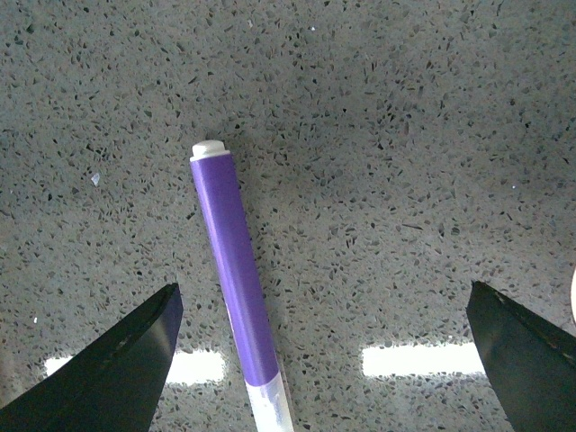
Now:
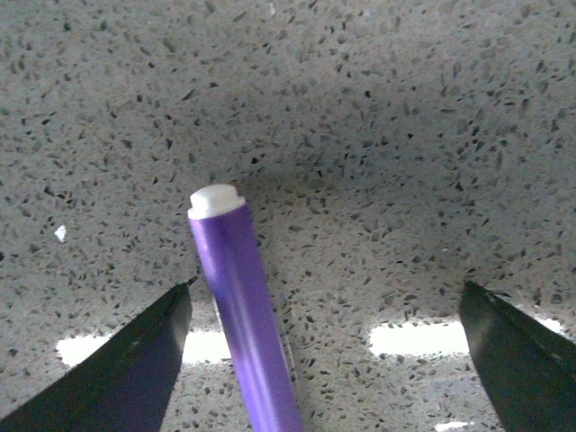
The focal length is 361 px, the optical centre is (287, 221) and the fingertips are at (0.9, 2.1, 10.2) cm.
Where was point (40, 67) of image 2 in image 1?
[91, 60]
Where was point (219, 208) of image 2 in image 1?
[212, 153]
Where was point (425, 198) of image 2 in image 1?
[357, 154]
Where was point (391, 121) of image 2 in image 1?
[331, 99]
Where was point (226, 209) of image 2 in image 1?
[217, 154]
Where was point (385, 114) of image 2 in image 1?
[327, 95]
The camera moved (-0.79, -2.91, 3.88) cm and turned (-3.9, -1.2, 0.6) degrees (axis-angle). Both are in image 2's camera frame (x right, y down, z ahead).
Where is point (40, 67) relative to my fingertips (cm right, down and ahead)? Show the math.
Match in image 1: (91, 60)
Lens distortion: small
Without the rotation = (91, 60) rotated by (3.9, 1.2, -0.6) degrees = (93, 34)
Disparity in x = 93 - 40 = 53 px
Pixels from centre = 93 - 287 = -194 px
Depth = (focal length × move right - pixels from centre × move ahead) / disparity = (361 × (-0.79) - (-194) × 3.88) / 53 = (-285.19 - (-752.72)) / 53 = 467.53 / 53 = 8.8 cm
Right of the camera ≈ -6.2 cm
Down from the camera ≈ -3.8 cm
From the fingertips = (right, down, depth) - fingertips = (-6.2, -3.8, 8.8) - (0.9, 2.1, 10.2) = (-7.1, -5.9, -1.4) cm
Between the fingers? no
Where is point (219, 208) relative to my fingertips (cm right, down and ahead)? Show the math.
Match in image 1: (212, 153)
Lens distortion: small
Without the rotation = (212, 153) rotated by (3.9, 1.2, -0.6) degrees = (218, 128)
Disparity in y = 128 - 208 = -80 px
Pixels from centre = 128 - 221 = -93 px
Depth = (focal length × move down - pixels from centre × move ahead) / disparity = (361 × (-2.91) - (-93) × 3.88) / (-80) = (-1050.51 - (-360.84)) / (-80) = -689.67 / (-80) = 8.6 cm
Right of the camera = (x - centre x) × depth / focal length = (219 - 287) × 8.6 / 361 = -1.6 cm
Down from the camera = (y - centre y) × depth / focal length = (208 - 221) × 8.6 / 361 = -0.3 cm
From the fingertips = (right, down, depth) - fingertips = (-1.6, -0.3, 8.6) - (0.9, 2.1, 10.2) = (-2.5, -2.4, -1.6) cm
Between the fingers? no
